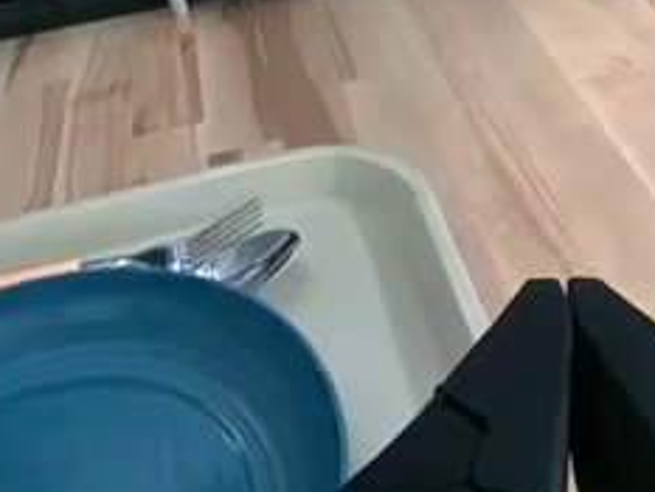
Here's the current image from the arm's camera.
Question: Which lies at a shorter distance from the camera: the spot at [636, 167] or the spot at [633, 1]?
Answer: spot at [636, 167]

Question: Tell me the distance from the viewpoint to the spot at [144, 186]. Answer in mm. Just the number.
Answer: 497

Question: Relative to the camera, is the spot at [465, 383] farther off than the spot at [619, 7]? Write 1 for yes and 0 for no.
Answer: 0

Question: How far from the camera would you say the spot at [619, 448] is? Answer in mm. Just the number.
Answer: 77

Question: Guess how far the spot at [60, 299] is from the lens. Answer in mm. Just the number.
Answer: 428

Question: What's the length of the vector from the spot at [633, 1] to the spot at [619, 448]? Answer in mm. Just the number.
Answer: 589

